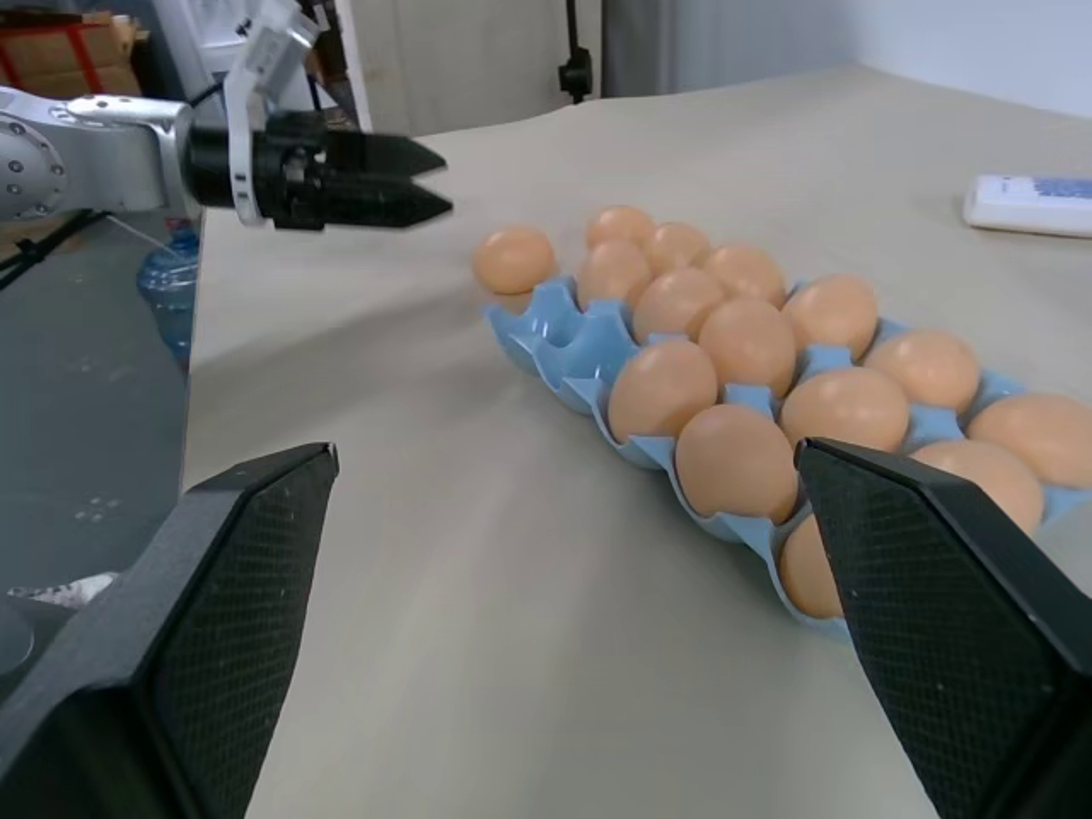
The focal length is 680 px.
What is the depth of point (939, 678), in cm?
7.0
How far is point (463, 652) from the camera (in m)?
0.228
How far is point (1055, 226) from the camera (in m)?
0.449
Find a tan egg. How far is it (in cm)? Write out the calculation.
Pixel: (734, 456)
Endpoints: (732, 511), (742, 406)
Apparent size = √((742 - 732)² + (511 - 406)²) = 105 px
True size ≈ 4.0 cm
Distance from the camera = focal length · true size / apparent size = 680 · 4.0 / 105 = 25.9 cm
